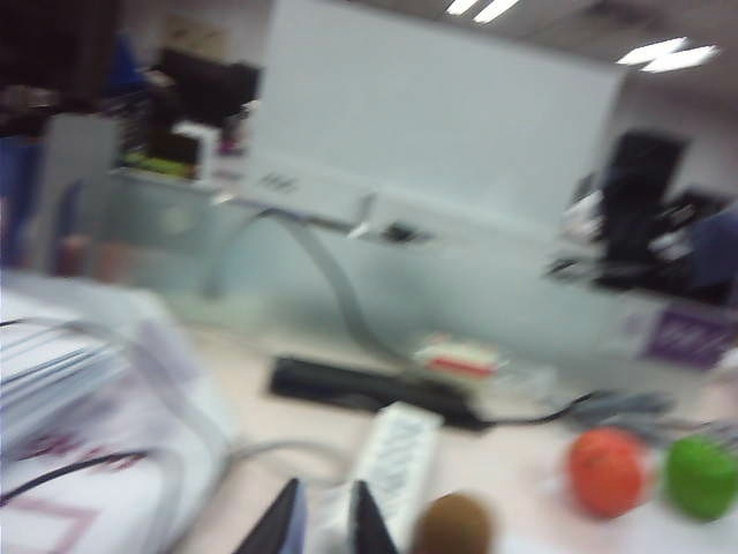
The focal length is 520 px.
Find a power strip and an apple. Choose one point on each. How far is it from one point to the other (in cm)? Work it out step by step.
Power strip: at (398, 449), depth ≈ 46.6 cm
Apple: at (699, 478), depth ≈ 52.6 cm
Difference across the image ≈ 30.8 cm
Depth difference = 52.6 - 46.6 = 6.0 cm
Straight-line distance = sqrt(difference across the image^2 + depth difference^2) = sqrt(30.8^2 + 6.0^2) = 31.4 cm
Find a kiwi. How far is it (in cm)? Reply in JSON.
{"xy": [453, 524], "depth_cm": 37.5}
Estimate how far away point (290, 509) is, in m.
0.084
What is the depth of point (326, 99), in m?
0.833
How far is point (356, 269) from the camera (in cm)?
69.2
